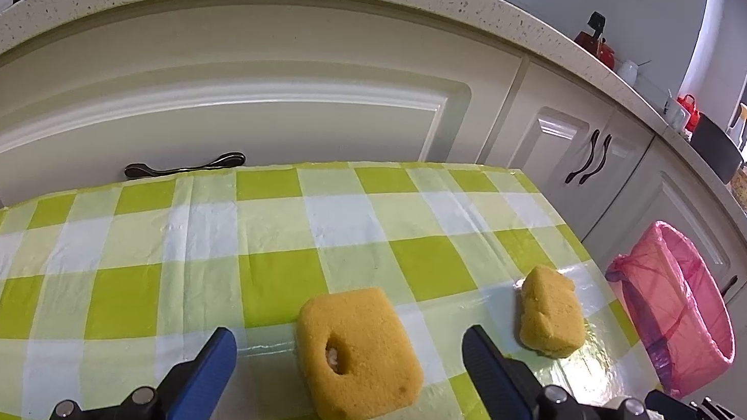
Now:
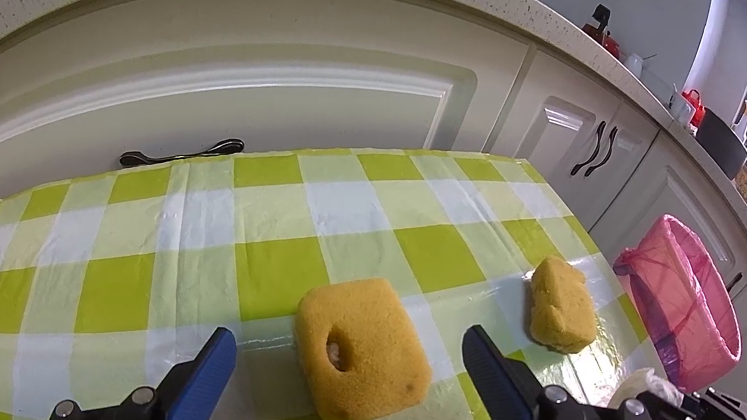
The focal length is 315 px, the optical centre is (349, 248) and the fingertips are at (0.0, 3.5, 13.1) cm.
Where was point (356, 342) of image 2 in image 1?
[352, 347]
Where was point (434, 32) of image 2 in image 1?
[429, 48]
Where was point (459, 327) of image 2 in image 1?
[452, 332]
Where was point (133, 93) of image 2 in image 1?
[139, 106]
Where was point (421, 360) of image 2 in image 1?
[413, 363]
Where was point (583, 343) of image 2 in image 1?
[571, 349]
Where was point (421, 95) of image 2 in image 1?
[416, 109]
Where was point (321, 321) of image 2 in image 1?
[320, 326]
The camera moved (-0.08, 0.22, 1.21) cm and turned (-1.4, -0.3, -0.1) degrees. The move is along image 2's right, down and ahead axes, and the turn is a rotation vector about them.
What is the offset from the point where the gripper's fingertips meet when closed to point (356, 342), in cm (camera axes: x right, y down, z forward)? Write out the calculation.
Same point in image 1: (352, 347)
Lens distortion: small
Corrected for the turn = (352, 347) rotated by (1.4, 0.3, 0.1) degrees = (353, 339)
Parallax in x = 353 − 356 = -3 px, too small to triangulate
Depth ≈ 13.7 cm
Right of the camera = (x − centre x) × depth ÷ focal length = (356 − 349) × 13.7 ÷ 315 = 0.3 cm
Down from the camera = (y − centre y) × depth ÷ focal length = (342 − 248) × 13.7 ÷ 315 = 4.1 cm
Offset = (right, down, depth) − fingertips = (0.3, 4.1, 13.7) − (0.0, 3.5, 13.1) = (0.3, 0.6, 0.6) cm
Would the fingertips close on that exact spot? yes
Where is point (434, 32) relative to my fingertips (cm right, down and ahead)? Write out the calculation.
Same point in image 1: (429, 48)
Lens distortion: too large to triangulate
Depth ≈ 23.4 cm
Right of the camera ≈ 7.9 cm
Down from the camera ≈ -20.1 cm
Offset = (right, down, depth) − fingertips = (7.9, -20.1, 23.4) − (0.0, 3.5, 13.1) = (7.9, -23.6, 10.3) cm
Would the fingertips close on that exact spot? no
